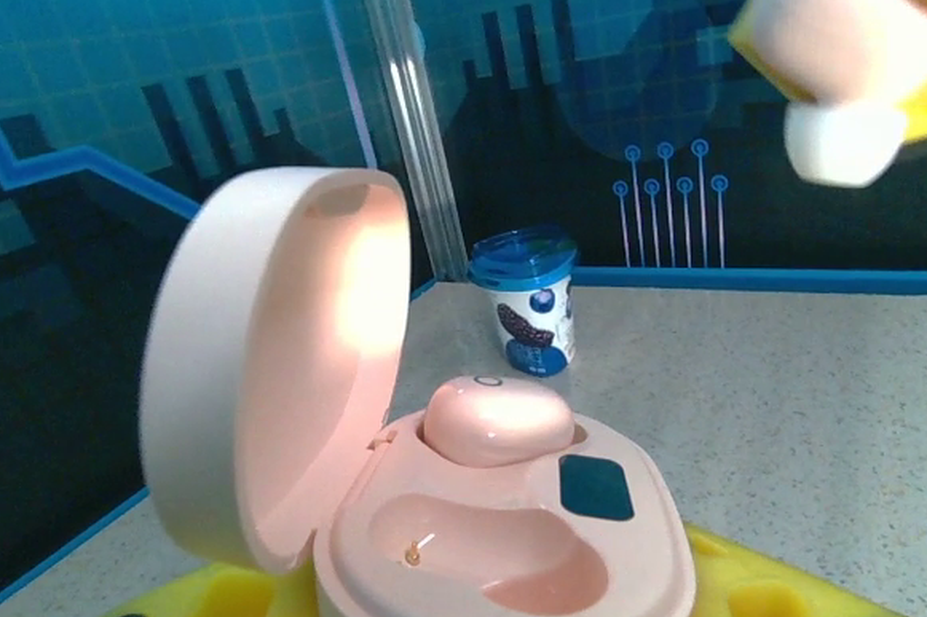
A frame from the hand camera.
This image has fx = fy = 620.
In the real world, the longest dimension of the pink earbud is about 0.020 meters.
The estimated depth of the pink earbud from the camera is 0.080 meters.
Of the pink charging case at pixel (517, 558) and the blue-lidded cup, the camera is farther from the blue-lidded cup.
